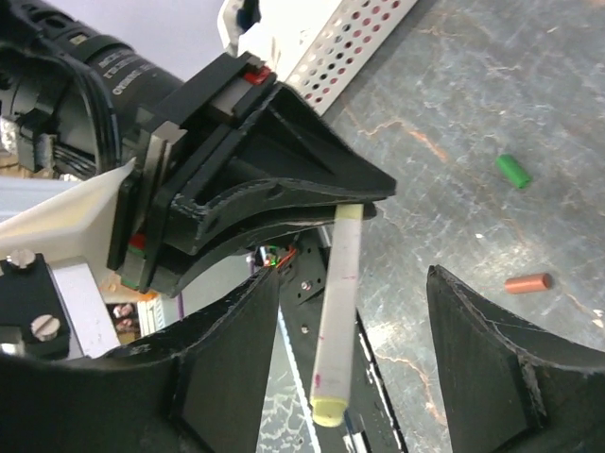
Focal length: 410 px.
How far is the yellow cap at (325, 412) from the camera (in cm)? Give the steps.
True size ≈ 1.0 cm
Edge pixels: (313, 412), (344, 412)
Size in pixels = 344 - 313 = 31 px
Distance from the camera = focal length · true size / size in pixels = 410 · 1.0 / 31 = 13.2 cm
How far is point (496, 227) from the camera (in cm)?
34.2
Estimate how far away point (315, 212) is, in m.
0.199
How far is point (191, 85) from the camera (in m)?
0.150
